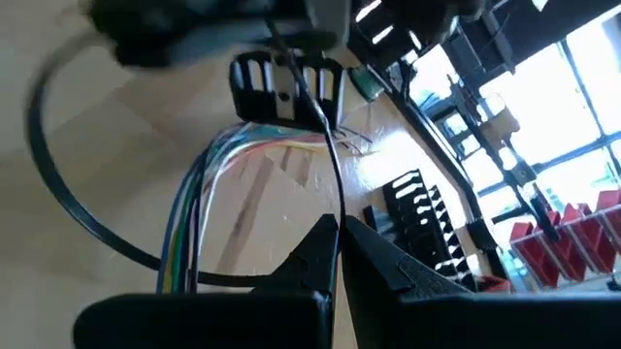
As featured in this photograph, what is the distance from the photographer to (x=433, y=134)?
0.677m

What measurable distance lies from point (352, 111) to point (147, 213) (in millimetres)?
313

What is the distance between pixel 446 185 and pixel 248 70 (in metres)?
0.544

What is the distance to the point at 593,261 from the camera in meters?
2.989

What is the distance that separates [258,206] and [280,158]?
54 mm

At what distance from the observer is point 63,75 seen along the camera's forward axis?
141 mm

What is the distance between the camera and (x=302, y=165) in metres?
0.255

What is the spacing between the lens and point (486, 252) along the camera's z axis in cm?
56.8

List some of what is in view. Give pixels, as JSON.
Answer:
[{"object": "thin black strand", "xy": [334, 158]}]

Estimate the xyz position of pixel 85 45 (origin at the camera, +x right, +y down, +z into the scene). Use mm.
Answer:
(-113, -65, 157)

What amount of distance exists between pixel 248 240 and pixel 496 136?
7.939 ft

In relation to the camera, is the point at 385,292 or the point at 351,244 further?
the point at 351,244

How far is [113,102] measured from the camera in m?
0.153

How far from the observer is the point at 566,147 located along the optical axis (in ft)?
9.720

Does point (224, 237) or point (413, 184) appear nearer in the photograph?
point (224, 237)

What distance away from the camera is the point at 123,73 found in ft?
0.543

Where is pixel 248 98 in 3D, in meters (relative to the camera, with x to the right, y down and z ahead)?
(-0.033, -0.040, 0.166)

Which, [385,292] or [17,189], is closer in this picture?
[385,292]
